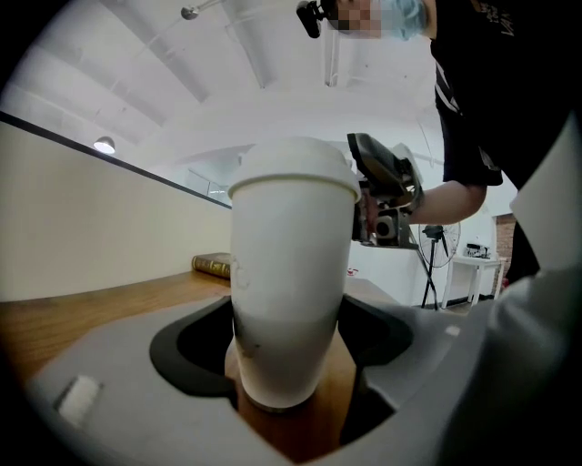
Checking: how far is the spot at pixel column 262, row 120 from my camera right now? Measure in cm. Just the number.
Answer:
177.2
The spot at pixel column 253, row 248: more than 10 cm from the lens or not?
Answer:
no
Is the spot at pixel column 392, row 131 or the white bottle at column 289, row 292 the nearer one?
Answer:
white bottle at column 289, row 292
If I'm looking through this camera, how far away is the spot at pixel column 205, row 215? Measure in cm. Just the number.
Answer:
47.6
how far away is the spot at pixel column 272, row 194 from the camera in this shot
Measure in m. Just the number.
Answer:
0.059
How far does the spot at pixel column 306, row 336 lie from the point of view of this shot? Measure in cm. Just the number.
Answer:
6.2
